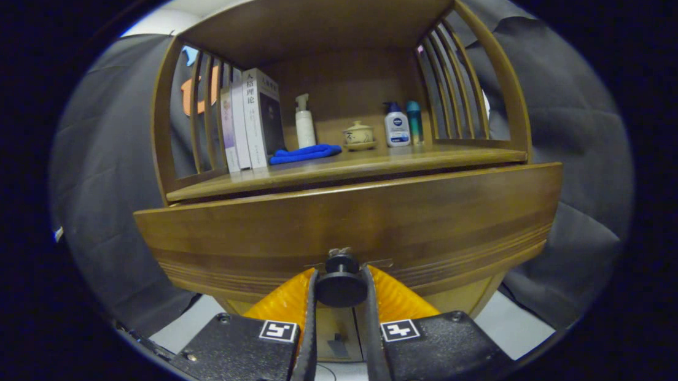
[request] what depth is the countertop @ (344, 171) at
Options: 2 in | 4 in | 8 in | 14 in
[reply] 8 in
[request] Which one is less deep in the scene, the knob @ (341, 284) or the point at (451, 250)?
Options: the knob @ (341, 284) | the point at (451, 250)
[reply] the knob @ (341, 284)
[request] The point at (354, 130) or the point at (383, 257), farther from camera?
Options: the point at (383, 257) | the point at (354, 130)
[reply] the point at (354, 130)
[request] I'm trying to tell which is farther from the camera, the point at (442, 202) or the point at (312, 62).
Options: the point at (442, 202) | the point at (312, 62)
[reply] the point at (312, 62)
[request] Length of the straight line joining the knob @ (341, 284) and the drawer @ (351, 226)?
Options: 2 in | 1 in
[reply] 2 in
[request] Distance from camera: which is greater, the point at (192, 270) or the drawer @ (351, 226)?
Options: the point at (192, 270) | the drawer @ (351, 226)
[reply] the point at (192, 270)
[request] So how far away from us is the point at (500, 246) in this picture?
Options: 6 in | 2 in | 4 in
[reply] 6 in
